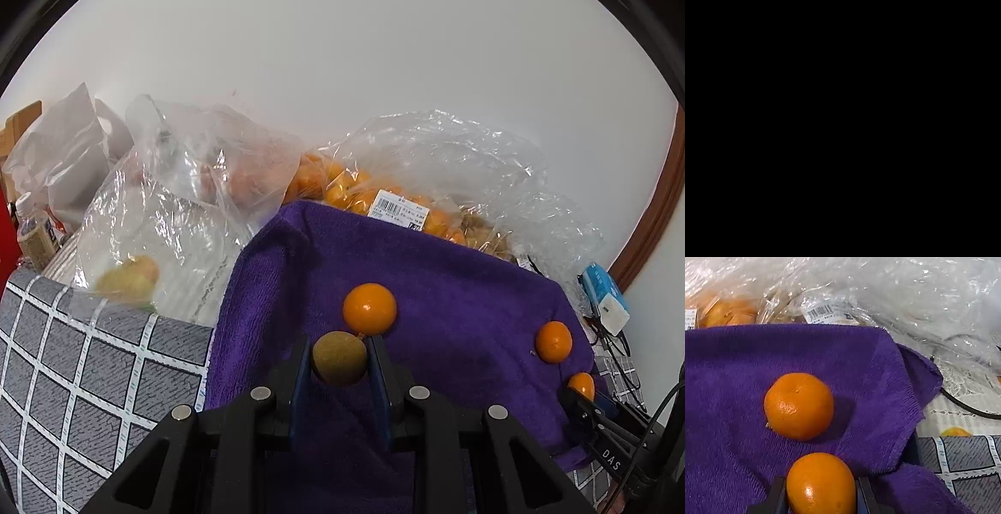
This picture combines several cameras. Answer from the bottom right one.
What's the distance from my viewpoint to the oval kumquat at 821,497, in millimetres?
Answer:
93 millimetres.
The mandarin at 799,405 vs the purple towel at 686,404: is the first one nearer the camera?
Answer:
Yes.
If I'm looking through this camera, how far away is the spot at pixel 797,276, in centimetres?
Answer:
26.3 centimetres.
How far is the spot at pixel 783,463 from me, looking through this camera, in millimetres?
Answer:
139 millimetres.
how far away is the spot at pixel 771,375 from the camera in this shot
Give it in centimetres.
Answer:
20.1 centimetres.
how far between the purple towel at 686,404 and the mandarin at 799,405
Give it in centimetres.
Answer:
10.7 centimetres.
